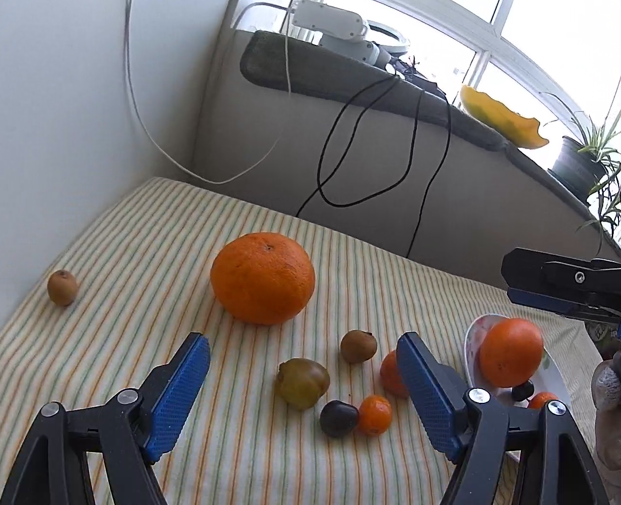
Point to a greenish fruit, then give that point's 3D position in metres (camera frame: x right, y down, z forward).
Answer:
(302, 383), at (-0.004, 0.079, 0.165)

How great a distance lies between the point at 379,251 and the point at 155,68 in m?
0.331

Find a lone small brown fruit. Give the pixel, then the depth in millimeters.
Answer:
[62, 287], 150 millimeters

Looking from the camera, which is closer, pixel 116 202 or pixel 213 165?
pixel 116 202

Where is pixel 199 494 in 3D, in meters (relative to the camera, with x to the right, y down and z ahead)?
(-0.058, 0.128, 0.108)

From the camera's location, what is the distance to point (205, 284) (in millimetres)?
225

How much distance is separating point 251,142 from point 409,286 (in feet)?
1.014

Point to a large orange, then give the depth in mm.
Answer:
[262,278], 187 mm

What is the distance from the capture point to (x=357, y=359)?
20.8cm

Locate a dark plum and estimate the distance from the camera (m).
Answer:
(339, 418), 0.161 m

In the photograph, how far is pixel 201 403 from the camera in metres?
0.154

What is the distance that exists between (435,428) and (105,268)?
24.3 cm

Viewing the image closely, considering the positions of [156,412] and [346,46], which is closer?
[156,412]

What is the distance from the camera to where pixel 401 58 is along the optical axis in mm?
631

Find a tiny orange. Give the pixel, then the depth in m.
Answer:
(375, 414), 0.165 m

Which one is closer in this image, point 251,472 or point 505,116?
point 251,472

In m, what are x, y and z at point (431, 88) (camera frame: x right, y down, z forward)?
(0.199, -0.266, 0.397)

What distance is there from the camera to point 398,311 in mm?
277

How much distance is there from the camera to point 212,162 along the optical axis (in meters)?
0.451

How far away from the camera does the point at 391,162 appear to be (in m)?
0.422

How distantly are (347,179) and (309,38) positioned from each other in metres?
0.254

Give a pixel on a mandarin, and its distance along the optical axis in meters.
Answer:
(389, 373), 0.196 meters

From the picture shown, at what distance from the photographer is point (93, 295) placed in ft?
0.573
